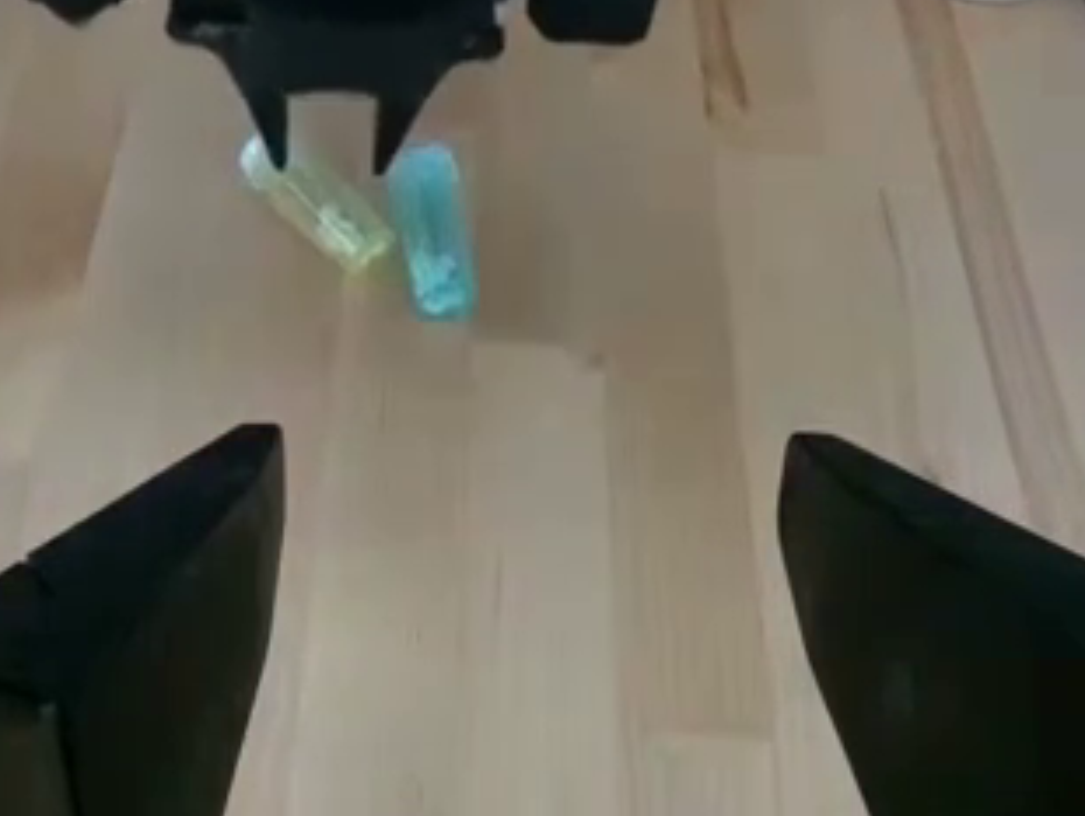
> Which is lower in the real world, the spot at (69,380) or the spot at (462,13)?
The spot at (69,380).
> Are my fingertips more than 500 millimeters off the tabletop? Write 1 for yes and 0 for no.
0.
